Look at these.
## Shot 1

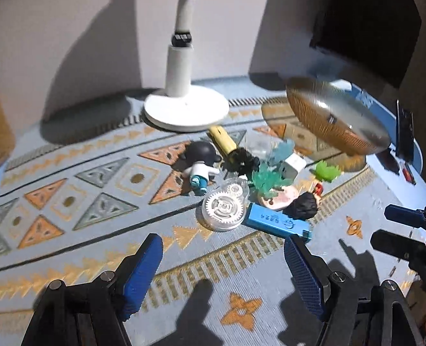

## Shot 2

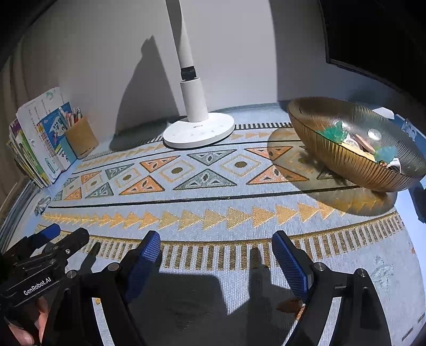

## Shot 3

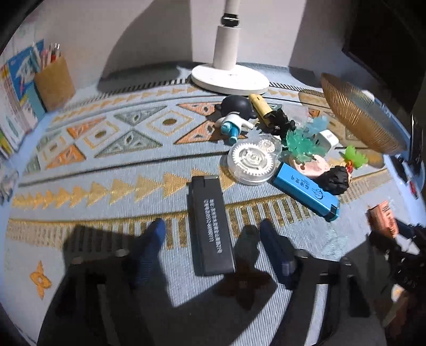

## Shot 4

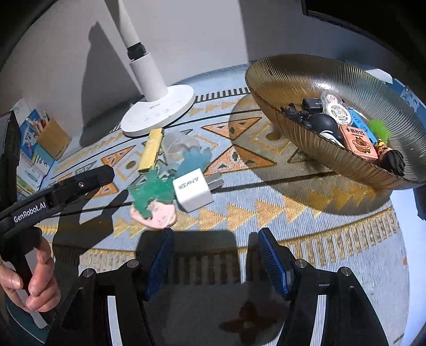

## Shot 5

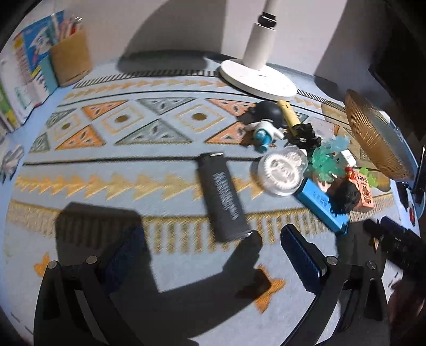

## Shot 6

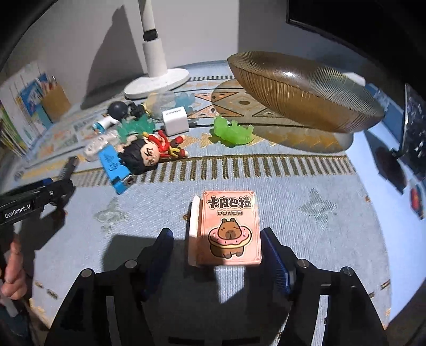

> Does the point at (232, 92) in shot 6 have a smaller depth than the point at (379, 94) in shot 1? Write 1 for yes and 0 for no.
1
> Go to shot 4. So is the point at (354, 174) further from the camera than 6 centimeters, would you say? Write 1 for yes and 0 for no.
1
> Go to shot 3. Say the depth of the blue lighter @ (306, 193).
Approx. 13.5 centimeters.
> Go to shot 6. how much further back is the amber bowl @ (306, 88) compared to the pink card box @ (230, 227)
Approx. 16.3 centimeters.
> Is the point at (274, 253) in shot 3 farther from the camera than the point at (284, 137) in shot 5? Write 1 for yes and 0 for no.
0
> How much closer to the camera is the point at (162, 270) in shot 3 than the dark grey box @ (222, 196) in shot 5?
3.1 centimeters.
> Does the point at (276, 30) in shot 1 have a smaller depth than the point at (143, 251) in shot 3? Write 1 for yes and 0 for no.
0
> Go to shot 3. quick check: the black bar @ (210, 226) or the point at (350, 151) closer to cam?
The black bar @ (210, 226).
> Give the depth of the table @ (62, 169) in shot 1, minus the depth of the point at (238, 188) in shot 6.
8.6 centimeters.
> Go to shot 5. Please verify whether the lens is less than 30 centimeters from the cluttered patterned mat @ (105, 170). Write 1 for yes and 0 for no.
1
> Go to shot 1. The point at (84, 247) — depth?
Approx. 16.8 centimeters.
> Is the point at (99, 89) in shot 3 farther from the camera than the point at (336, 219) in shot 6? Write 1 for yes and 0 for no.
1
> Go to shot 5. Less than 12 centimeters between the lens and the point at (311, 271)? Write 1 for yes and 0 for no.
1
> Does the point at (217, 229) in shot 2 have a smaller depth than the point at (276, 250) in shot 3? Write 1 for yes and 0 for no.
0
